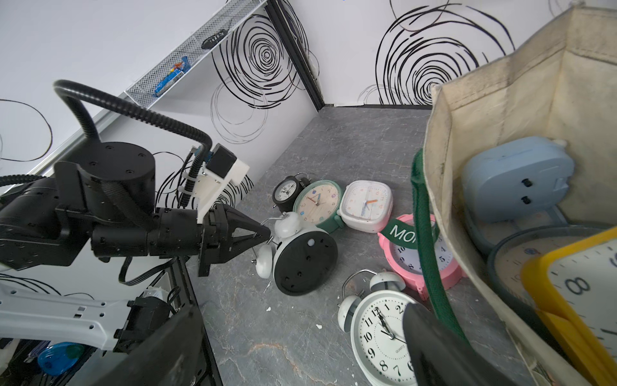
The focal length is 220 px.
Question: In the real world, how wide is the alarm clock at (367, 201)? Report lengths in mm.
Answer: Roughly 95 millimetres.

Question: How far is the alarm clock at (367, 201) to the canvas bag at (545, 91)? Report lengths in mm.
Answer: Best guess: 261 millimetres.

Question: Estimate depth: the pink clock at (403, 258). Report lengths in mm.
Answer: Maybe 334 millimetres.

